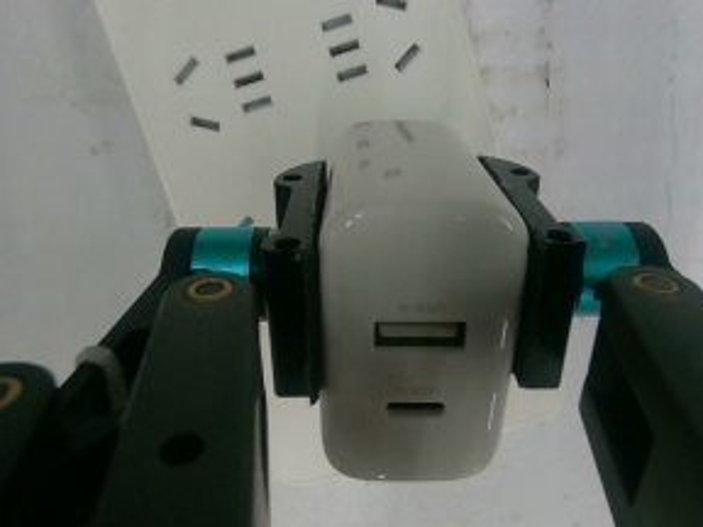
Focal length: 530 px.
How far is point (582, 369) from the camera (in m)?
0.176
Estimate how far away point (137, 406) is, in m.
0.055
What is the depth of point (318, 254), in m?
0.084
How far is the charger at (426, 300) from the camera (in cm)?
8.4
